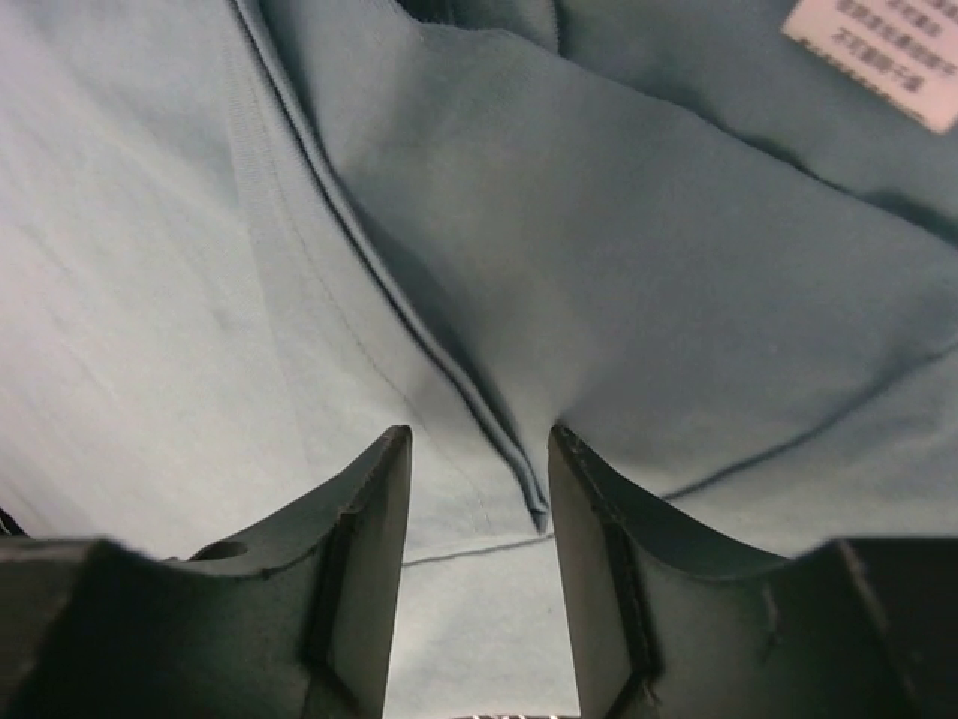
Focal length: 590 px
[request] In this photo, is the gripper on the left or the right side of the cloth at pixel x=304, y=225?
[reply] right
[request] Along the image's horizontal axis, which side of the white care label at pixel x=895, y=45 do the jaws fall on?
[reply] left
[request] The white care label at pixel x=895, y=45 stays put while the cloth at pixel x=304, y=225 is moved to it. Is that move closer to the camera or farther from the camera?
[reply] closer
